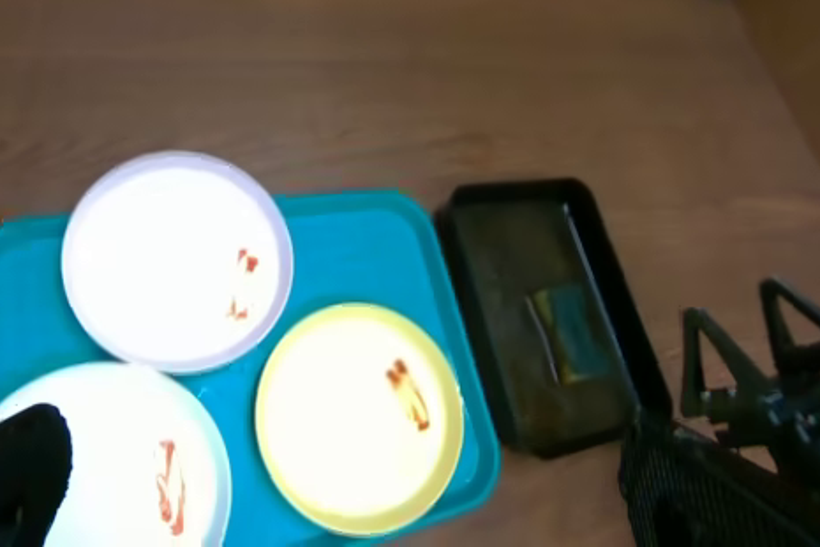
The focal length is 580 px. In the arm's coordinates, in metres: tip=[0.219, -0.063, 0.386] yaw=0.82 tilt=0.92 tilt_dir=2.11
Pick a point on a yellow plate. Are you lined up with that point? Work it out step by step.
Yellow plate: at (360, 406)
Where the gripper would land if lowered straight down: (170, 469)
Error right in the picture: about 0.155 m
Error up in the picture: about 0.053 m
Picture right, in the arm's axes = (cos(yaw), sin(yaw)) = (cos(0.82), sin(0.82)) = (0.682, 0.731)
Picture up, in the arm's axes = (-sin(yaw), cos(yaw)) = (-0.731, 0.682)
Move = error right * picture right + error up * picture up = 0.155 * (0.682, 0.731) + 0.053 * (-0.731, 0.682) = (0.067, 0.149) m
Goal = tip + move = (0.219, -0.063) + (0.067, 0.149) = (0.286, 0.086) m
Length of the move = sqrt(0.067^2 + 0.149^2) = 0.163 m
Lined up (within 0.02 m)? 0.163 >= 0.02, so no
